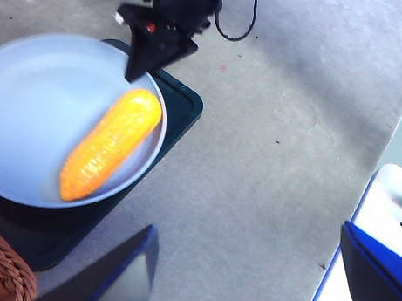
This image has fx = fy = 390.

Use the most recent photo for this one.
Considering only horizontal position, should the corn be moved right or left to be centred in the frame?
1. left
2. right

2.

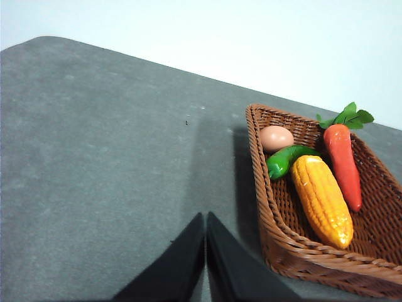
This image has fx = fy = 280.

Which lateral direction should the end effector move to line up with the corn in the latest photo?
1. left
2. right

2.

